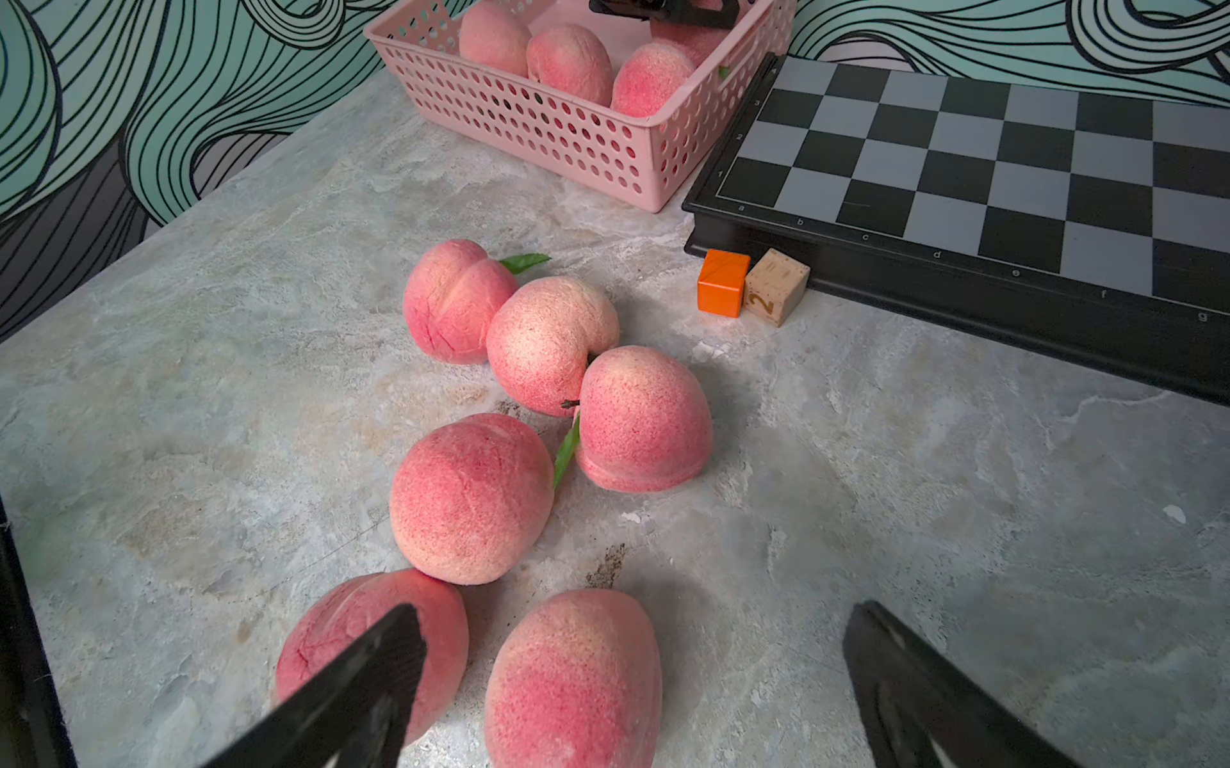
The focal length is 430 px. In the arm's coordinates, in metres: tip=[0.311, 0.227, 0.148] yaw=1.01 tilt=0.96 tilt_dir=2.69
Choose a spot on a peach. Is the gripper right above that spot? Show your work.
Peach: at (574, 689)
Going straight down, the gripper lands at: (669, 626)
Gap right in the picture ≈ -0.034 m
Gap up in the picture ≈ -0.020 m
Picture right, in the arm's axes = (cos(yaw), sin(yaw)) = (cos(1.01), sin(1.01)) = (0.532, 0.847)
Picture up, in the arm's axes = (-sin(yaw), cos(yaw)) = (-0.847, 0.532)
Move = gap right × picture right + gap up × picture up = -0.034 × (0.532, 0.847) + (-0.020) × (-0.847, 0.532) = (-0.001, -0.039) m
Target = tip + move = (0.311, 0.227) + (-0.001, -0.039) = (0.310, 0.188) m
Distance to move = √((-0.001)² + (-0.039)²) = 0.039 m
Lined up (within 0.02 m)? 0.039 ≥ 0.02, so no
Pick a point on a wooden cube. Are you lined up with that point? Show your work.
Wooden cube: at (775, 281)
Going straight down, the gripper lands at: (669, 626)
Gap right in the picture ≈ 0.075 m
Gap up in the picture ≈ 0.180 m
Picture right, in the arm's axes = (cos(yaw), sin(yaw)) = (cos(1.01), sin(1.01)) = (0.532, 0.847)
Picture up, in the arm's axes = (-sin(yaw), cos(yaw)) = (-0.847, 0.532)
Move = gap right × picture right + gap up × picture up = 0.075 × (0.532, 0.847) + 0.180 × (-0.847, 0.532) = (-0.113, 0.159) m
Target = tip + move = (0.311, 0.227) + (-0.113, 0.159) = (0.198, 0.386) m
Distance to move = √((-0.113)² + 0.159²) = 0.195 m
Lined up (within 0.02 m)? 0.195 ≥ 0.02, so no
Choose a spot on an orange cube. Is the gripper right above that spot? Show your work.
Orange cube: at (724, 273)
Going straight down, the gripper lands at: (669, 626)
Gap right in the picture ≈ 0.044 m
Gap up in the picture ≈ 0.189 m
Picture right, in the arm's axes = (cos(yaw), sin(yaw)) = (cos(1.01), sin(1.01)) = (0.532, 0.847)
Picture up, in the arm's axes = (-sin(yaw), cos(yaw)) = (-0.847, 0.532)
Move = gap right × picture right + gap up × picture up = 0.044 × (0.532, 0.847) + 0.189 × (-0.847, 0.532) = (-0.137, 0.138) m
Target = tip + move = (0.311, 0.227) + (-0.137, 0.138) = (0.174, 0.365) m
Distance to move = √((-0.137)² + 0.138²) = 0.194 m
Lined up (within 0.02 m)? 0.194 ≥ 0.02, so no
